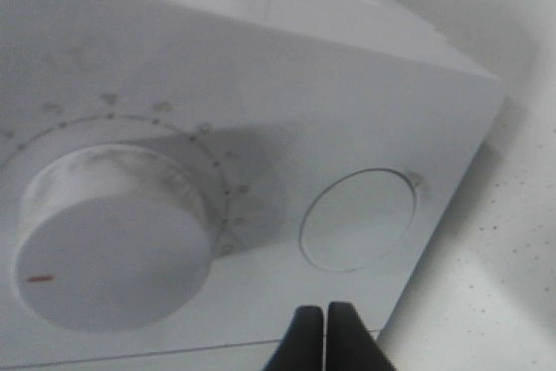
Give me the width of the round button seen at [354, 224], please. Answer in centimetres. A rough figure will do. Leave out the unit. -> 3
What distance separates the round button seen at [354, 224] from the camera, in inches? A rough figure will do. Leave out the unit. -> 5
